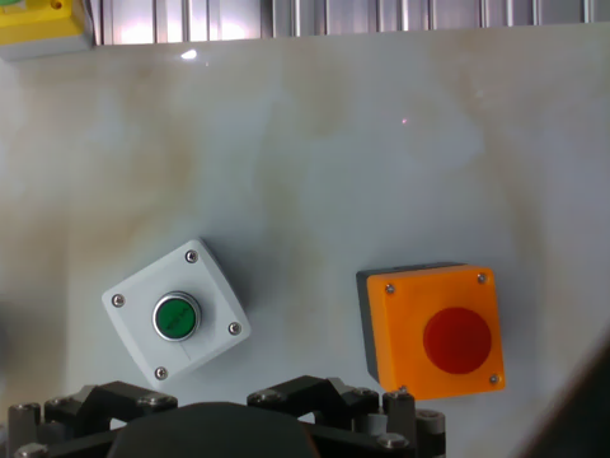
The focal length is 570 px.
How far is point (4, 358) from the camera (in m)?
0.417
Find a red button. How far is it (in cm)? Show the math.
Position in the image: (456, 330)
Opposite edges: (425, 340), (491, 340)
Apparent size = 491 - 425 = 66 px
True size ≈ 3.9 cm
Distance from the camera = focal length × true size / apparent size = 570 × 3.9 / 66 = 33.7 cm
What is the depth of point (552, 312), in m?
0.427
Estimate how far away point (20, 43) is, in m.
0.388
